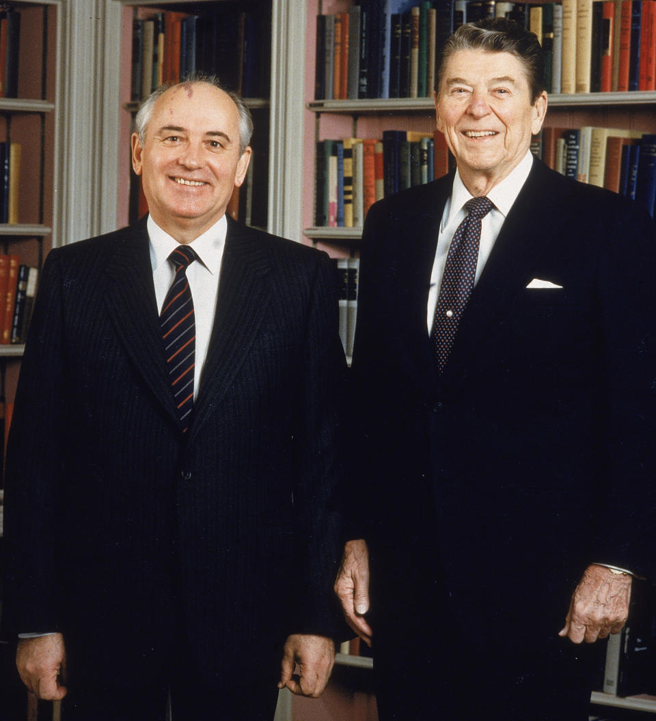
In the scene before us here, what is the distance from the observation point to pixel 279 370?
1.65m

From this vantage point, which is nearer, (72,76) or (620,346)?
(620,346)

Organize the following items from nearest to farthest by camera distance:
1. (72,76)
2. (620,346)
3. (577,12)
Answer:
(620,346)
(577,12)
(72,76)

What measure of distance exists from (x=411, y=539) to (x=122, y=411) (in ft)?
1.91

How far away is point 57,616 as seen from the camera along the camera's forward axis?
5.38 ft

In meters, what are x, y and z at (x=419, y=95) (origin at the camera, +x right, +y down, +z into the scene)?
(0.29, -0.84, 2.79)

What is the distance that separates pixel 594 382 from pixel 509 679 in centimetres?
55

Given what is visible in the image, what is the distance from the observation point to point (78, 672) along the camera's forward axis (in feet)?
5.32

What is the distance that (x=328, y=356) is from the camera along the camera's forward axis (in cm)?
170

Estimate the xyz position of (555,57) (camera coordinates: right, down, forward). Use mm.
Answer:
(669, -894, 2607)

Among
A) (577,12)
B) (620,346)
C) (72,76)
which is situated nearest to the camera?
(620,346)

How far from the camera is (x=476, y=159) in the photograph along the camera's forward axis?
1645 millimetres

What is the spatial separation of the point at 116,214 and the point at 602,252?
2.06 metres

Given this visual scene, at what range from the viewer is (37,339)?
63.6 inches

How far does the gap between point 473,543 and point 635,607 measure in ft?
4.02

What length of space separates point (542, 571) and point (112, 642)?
2.57 feet

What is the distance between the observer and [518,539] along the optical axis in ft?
5.21

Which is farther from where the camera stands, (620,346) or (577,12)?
(577,12)

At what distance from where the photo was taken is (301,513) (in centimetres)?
168

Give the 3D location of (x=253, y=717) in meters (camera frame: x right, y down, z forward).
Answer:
(-0.14, 0.66, 1.63)

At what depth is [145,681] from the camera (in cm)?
157

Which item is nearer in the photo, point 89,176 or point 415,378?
point 415,378

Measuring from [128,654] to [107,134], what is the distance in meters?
2.08
